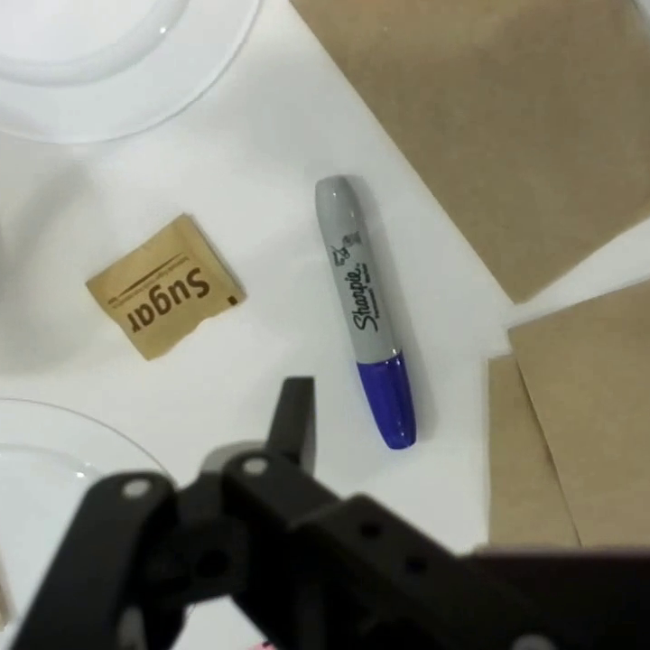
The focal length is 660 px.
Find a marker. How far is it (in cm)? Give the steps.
Pixel: (365, 311)
Edges: (331, 177), (403, 448)
Size in the image = sqrt((403 - 331)^2 + (448 - 177)^2) = 280 px
Physical size ≈ 13.8 cm
Distance from the camera = focal length * physical size / size in the image = 660 * 13.8 / 280 = 32.5 cm
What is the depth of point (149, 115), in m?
0.284
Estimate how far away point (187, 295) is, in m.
0.311
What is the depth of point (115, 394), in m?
0.339
